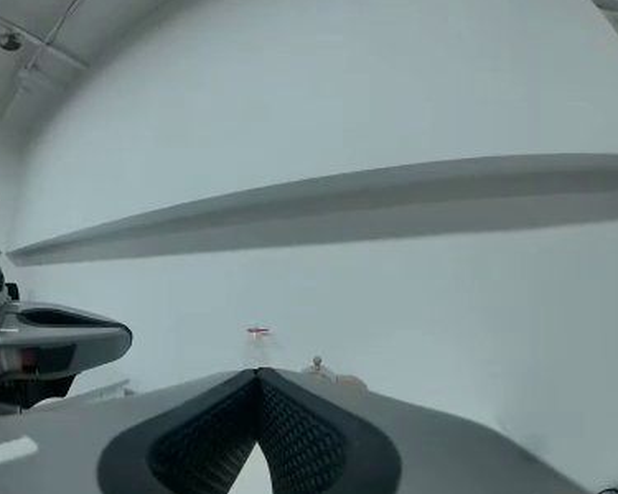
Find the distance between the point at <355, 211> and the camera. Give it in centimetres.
The camera is 77.5 centimetres from the point at <355, 211>.
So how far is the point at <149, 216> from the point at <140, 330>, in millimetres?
525 millimetres
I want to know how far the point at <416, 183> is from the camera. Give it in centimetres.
It's 73.2 centimetres away.
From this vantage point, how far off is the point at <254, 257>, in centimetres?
I'd estimate 83.9 centimetres.
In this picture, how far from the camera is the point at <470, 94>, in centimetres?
Its depth is about 57.7 centimetres.
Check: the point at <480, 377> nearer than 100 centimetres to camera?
yes
